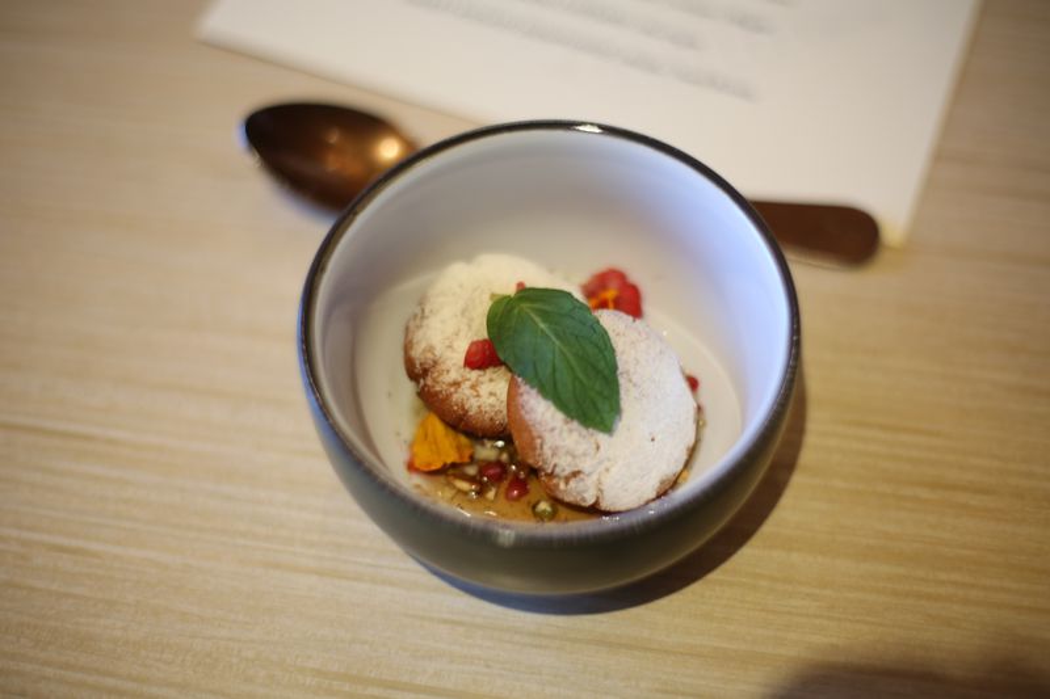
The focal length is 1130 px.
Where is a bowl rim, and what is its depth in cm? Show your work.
Location: (533, 529)
Edges: (297, 324), (789, 399)
Size in pixels = √((789 − 297)² + (399 − 324)²) = 498 px
True size ≈ 10.1 cm
Distance from the camera = focal length × true size / size in pixels = 1130 × 10.1 / 498 = 22.9 cm
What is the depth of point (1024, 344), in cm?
30.6
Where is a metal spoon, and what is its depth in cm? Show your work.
Location: (376, 144)
Edges: (244, 134), (874, 239)
Size in pixels = √((874 − 244)² + (239 − 134)²) = 639 px
True size ≈ 19.0 cm
Distance from the camera = focal length × true size / size in pixels = 1130 × 19.0 / 639 = 33.6 cm
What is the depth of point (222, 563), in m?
0.271
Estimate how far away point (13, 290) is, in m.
0.324
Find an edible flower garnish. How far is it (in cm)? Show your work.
Location: (437, 445)
Edges: (412, 445), (473, 446)
Size in pixels = √((473 − 412)² + (446 − 445)²) = 61 px
True size ≈ 1.5 cm
Distance from the camera = focal length × true size / size in pixels = 1130 × 1.5 / 61 = 27.8 cm
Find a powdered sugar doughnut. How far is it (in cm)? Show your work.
Location: (633, 434)
Edges: (546, 487), (680, 366)
Size in pixels = √((680 − 546)² + (487 − 366)²) = 181 px
True size ≈ 4.1 cm
Distance from the camera = focal length × true size / size in pixels = 1130 × 4.1 / 181 = 25.6 cm
